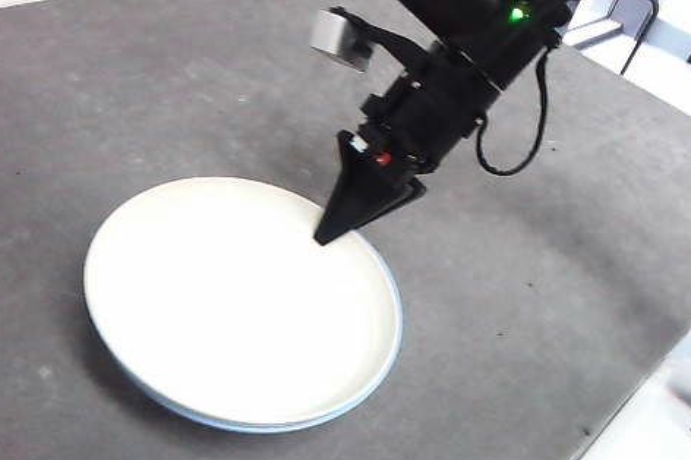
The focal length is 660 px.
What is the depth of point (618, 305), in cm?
62.9
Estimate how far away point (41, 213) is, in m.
0.563
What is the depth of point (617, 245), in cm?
69.3
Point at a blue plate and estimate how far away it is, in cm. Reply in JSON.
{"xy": [381, 371], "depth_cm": 46.5}
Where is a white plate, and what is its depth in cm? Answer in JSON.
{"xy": [234, 299], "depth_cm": 49.3}
